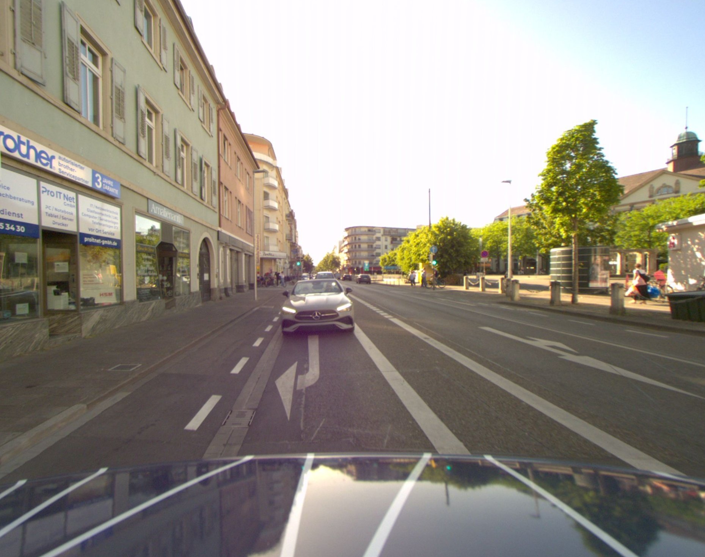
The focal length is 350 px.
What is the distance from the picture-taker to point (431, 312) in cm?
1259

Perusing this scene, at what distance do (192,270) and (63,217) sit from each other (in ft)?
25.7

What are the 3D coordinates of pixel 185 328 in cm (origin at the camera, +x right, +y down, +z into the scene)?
(-496, 146, 959)

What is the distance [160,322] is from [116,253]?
2653mm

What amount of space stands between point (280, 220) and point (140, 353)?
4997cm

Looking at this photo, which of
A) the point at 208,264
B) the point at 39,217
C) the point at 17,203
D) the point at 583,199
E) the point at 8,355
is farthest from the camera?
the point at 208,264

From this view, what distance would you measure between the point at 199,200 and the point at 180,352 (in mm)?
10683

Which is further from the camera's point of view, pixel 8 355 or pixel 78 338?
pixel 78 338

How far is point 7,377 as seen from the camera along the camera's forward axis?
466 centimetres

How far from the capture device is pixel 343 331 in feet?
30.4

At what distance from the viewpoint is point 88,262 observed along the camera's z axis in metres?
8.14

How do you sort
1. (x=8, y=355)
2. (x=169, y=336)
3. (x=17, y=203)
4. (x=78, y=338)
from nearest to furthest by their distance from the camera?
(x=8, y=355)
(x=17, y=203)
(x=78, y=338)
(x=169, y=336)

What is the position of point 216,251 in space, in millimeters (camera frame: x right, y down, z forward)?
(-7461, -1458, 17797)

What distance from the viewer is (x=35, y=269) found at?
6576mm

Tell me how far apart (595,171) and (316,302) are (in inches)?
492

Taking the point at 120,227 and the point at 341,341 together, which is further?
the point at 120,227

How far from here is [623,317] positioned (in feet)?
39.2

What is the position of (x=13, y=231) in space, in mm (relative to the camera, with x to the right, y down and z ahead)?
(-5912, -812, 5309)

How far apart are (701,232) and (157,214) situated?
83.8 ft

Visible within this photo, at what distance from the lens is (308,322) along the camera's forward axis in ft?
27.9

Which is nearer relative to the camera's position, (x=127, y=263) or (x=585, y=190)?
(x=127, y=263)

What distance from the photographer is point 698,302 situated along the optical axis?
10.4 m

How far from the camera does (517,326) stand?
32.2 ft
